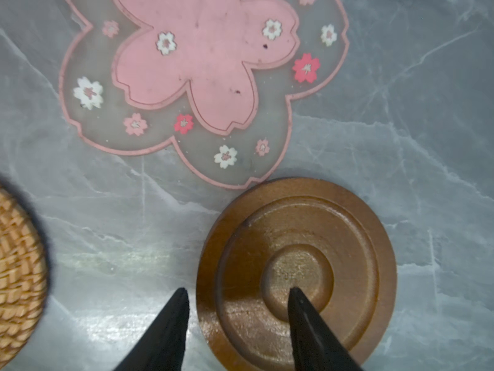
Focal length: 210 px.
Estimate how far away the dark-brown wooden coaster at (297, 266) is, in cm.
11.4
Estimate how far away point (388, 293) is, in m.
0.115
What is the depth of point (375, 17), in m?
0.121
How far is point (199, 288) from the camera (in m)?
0.106
